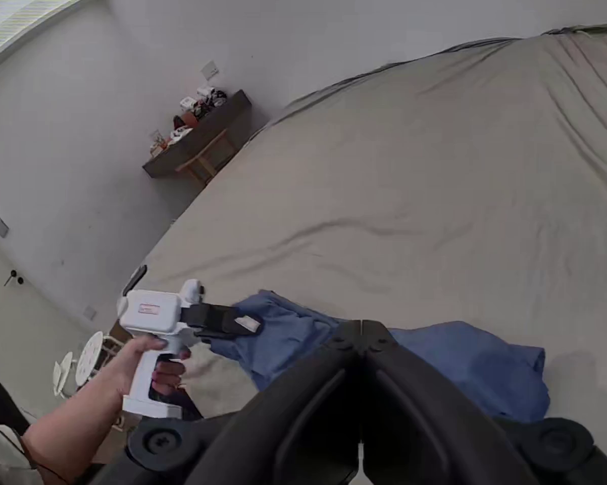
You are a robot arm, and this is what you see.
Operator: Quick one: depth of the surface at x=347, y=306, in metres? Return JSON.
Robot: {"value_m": 0.441}
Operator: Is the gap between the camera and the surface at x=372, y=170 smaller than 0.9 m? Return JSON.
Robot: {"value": true}
